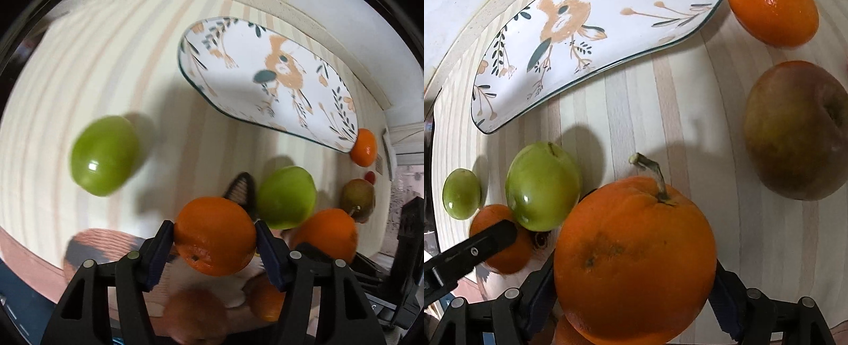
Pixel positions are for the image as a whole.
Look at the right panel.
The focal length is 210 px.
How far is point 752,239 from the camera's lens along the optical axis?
10.9 cm

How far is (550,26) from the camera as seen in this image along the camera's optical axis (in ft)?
0.56

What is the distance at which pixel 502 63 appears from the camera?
19.4 centimetres

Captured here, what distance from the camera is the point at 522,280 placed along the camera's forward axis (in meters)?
0.18

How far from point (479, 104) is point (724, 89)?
24.9 cm

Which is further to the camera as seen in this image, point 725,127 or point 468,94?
point 468,94

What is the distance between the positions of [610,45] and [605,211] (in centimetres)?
13.1

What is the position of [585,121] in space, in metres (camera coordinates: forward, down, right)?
(0.154, -0.040, -0.038)

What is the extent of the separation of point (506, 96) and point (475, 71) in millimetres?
179

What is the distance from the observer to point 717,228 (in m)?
0.12

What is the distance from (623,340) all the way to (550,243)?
0.12 metres

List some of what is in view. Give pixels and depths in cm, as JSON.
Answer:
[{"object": "small orange", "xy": [499, 217], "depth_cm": 12.9}, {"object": "brown apple", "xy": [802, 129], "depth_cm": 5.8}, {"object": "plate", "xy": [600, 19], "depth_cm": 14.8}]

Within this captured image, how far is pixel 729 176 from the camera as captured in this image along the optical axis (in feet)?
0.38

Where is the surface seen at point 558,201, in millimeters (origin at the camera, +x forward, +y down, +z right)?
(118, 17, -46)

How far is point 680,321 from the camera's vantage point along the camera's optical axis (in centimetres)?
6.8

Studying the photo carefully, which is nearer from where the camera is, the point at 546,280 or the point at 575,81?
the point at 546,280

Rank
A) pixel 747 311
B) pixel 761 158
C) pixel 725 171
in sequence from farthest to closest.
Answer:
pixel 725 171 → pixel 761 158 → pixel 747 311

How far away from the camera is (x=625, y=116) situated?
14.2 centimetres
